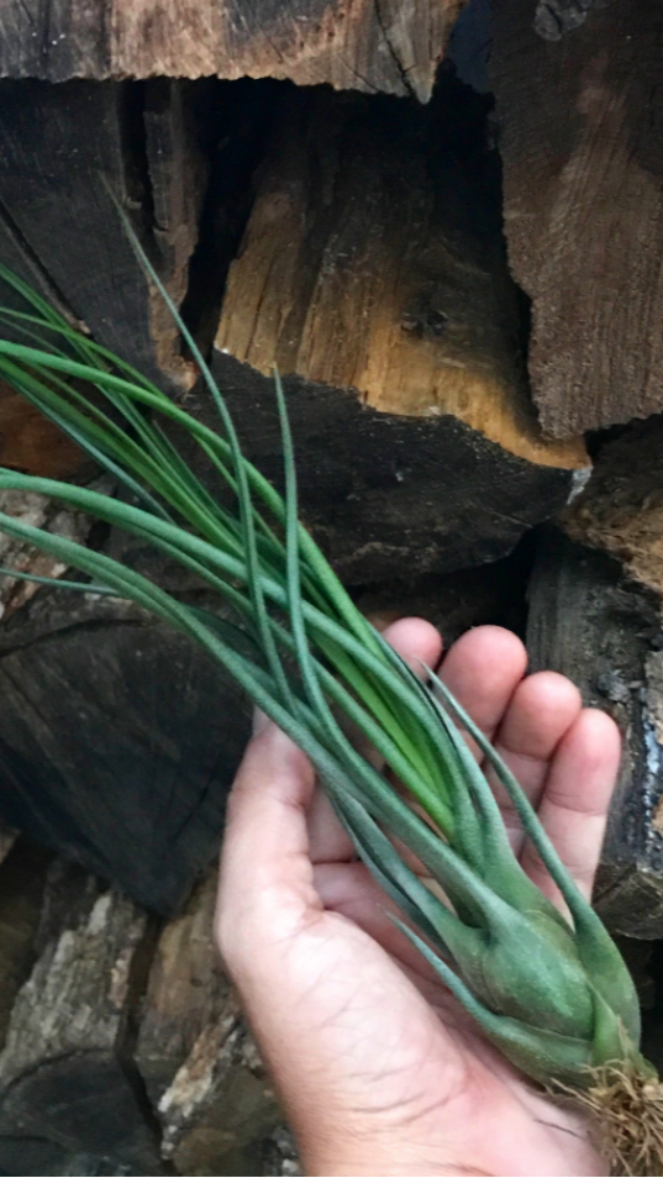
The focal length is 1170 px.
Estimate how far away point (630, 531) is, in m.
0.50
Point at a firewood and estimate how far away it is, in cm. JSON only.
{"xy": [389, 338], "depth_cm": 45.4}
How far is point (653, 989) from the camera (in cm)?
62.1
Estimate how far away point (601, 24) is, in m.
0.39
